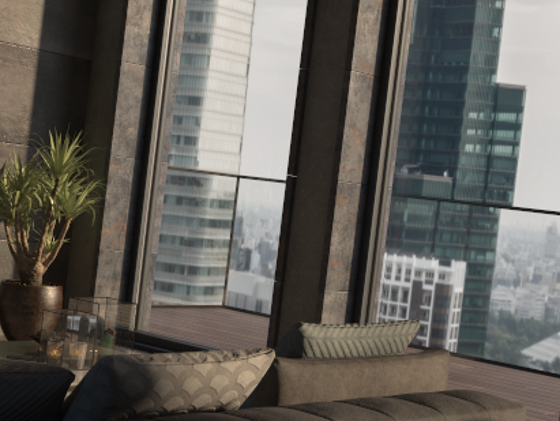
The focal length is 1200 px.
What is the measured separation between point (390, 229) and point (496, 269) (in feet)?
2.42

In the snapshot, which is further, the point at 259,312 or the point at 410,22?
the point at 259,312

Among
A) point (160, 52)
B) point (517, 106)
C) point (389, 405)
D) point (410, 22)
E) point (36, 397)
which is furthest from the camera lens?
point (160, 52)

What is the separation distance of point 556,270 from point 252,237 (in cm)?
213

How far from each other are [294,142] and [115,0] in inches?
75.3

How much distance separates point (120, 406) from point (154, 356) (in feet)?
0.52

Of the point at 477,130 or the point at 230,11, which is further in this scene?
the point at 230,11

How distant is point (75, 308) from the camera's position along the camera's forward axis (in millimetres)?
5055

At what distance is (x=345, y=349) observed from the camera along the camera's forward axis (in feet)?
11.0

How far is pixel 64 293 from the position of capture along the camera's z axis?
8.12 m

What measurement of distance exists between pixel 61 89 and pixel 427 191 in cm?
270

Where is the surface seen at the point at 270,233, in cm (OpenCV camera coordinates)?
(-5, 14, 727)

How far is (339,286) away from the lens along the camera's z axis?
6.64m

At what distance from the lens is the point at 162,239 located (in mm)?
7916

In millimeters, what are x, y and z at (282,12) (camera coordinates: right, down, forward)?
(22, -1189, 7326)

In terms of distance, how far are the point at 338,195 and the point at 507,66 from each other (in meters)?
1.15

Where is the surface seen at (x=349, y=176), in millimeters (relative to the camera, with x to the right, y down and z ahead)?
(382, -186, 6607)

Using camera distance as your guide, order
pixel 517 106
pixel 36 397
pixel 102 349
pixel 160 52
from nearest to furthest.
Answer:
pixel 36 397
pixel 102 349
pixel 517 106
pixel 160 52

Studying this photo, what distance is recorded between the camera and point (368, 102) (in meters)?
6.66

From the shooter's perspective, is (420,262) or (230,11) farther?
(230,11)

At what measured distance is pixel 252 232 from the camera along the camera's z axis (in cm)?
737

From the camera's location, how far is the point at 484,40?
20.7ft

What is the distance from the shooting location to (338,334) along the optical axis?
10.9ft
